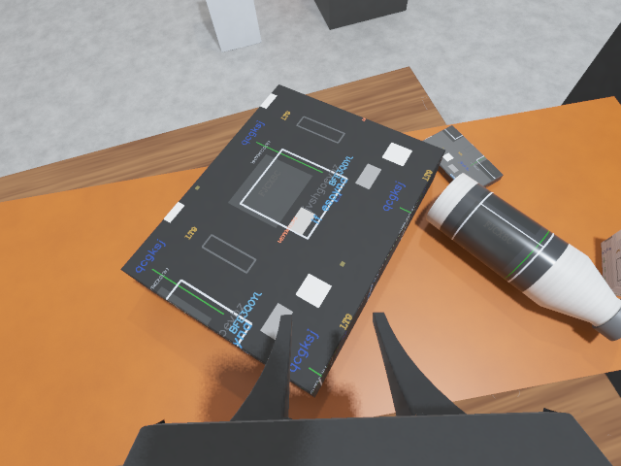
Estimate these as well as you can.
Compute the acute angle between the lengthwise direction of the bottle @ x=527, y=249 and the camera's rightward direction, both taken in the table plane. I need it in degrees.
46 deg
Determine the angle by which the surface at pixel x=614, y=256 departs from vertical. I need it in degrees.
0 deg
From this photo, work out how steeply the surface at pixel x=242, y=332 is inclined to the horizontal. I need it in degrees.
0 deg
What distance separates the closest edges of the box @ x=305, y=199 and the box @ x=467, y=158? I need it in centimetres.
1cm
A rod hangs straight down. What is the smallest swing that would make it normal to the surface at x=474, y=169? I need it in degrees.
0 deg
